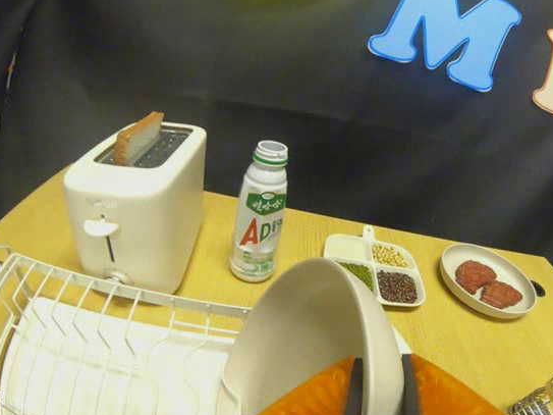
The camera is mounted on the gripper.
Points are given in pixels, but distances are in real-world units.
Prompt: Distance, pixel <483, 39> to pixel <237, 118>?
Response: 60.8 centimeters.

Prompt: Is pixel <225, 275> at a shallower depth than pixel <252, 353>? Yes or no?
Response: No.

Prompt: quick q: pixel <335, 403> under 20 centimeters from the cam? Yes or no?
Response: Yes.

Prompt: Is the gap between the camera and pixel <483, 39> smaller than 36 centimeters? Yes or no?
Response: No.

